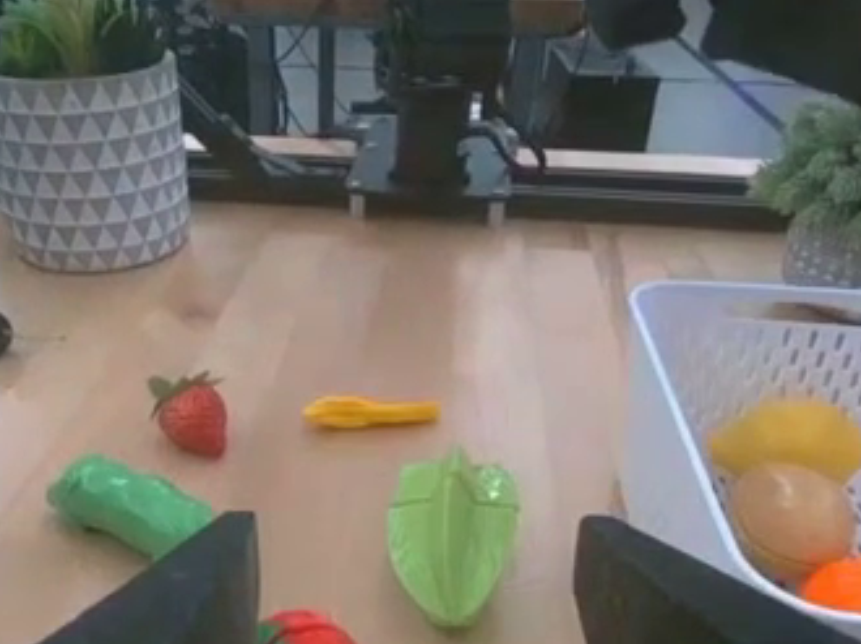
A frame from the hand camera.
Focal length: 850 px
measured fingertip distance to the small strawberry at (189, 410) (cm): 29.4
the green pod at (118, 501) lateral side: left
end effector to the green pod at (118, 501) axial (cm): 20.9
